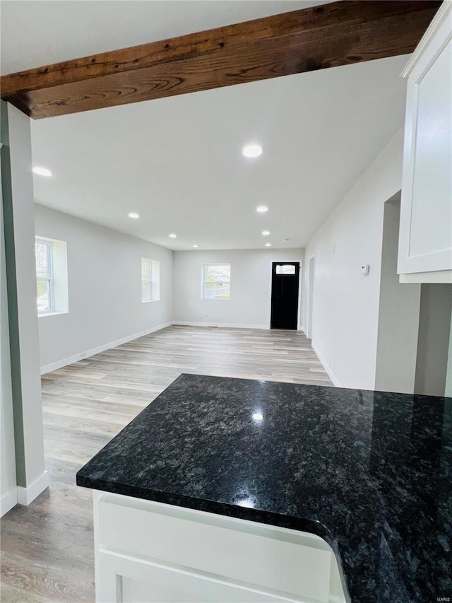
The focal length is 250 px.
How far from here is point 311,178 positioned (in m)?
2.59

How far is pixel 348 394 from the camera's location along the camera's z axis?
113 cm

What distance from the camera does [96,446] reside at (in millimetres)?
2152

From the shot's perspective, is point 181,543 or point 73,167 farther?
point 73,167

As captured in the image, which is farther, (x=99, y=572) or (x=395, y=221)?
(x=395, y=221)

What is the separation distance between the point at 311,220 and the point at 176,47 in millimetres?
3564

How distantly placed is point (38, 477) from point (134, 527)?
1.54 meters

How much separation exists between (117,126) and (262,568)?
2339mm

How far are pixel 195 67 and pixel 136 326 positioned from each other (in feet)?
18.7

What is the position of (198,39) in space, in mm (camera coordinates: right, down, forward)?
(-121, -1167, 1120)

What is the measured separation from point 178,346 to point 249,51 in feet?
16.4

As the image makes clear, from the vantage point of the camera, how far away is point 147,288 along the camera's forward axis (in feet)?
23.1

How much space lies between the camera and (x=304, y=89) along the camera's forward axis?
1404 millimetres

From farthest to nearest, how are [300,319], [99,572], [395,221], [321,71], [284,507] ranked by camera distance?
[300,319]
[395,221]
[321,71]
[99,572]
[284,507]

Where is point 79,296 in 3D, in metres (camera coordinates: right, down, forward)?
(-2.55, -0.09, 4.36)

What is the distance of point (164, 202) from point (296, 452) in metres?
3.33

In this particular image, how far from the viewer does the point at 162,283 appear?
7.52 m

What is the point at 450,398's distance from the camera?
1.11 metres

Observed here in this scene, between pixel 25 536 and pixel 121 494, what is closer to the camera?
pixel 121 494

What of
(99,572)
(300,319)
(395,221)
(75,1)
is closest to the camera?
(99,572)

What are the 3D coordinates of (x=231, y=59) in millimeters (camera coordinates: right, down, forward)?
(24, -1081, 1122)

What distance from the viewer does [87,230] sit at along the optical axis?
448cm

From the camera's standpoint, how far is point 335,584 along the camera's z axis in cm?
55
